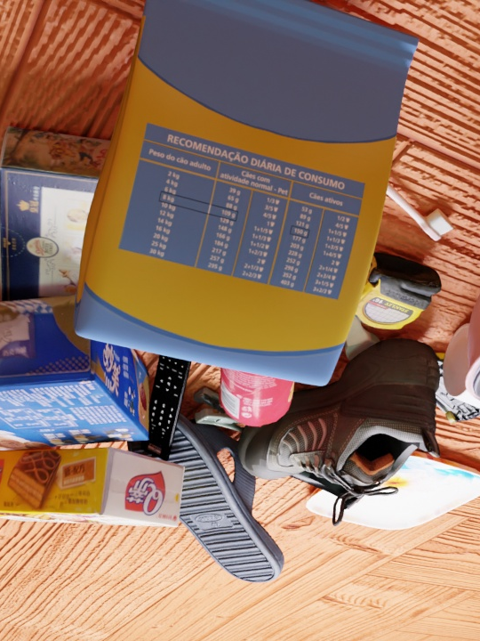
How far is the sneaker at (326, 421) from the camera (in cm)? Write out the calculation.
Edge pixels: (249, 472), (437, 356)
Physical size across the line of sight: about 20.5 cm
Size in pixels = sqrt((437 - 249)^2 + (472 - 356)^2) = 221 px
Focal length: about 820 px
Depth = focal length * physical size / size in pixels = 820 * 20.5 / 221 = 76.1 cm
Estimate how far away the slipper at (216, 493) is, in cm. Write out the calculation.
Edge pixels: (183, 416), (244, 580)
Physical size across the line of sight: about 18.9 cm
Size in pixels = sqrt((244 - 183)^2 + (580 - 416)^2) = 175 px
Depth = focal length * physical size / size in pixels = 820 * 18.9 / 175 = 88.6 cm
